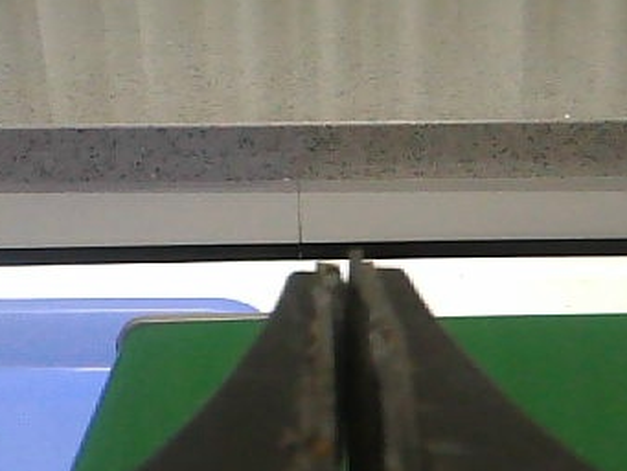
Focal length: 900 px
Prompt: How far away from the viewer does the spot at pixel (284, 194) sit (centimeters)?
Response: 58.3 centimeters.

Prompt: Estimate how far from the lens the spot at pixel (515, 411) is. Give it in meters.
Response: 0.082 meters.

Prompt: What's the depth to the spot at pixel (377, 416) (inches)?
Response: 3.6 inches.

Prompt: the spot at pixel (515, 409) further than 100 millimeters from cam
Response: No.

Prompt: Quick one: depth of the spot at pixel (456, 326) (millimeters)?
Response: 390 millimeters.

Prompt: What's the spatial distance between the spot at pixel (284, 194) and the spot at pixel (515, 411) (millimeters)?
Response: 504 millimeters.

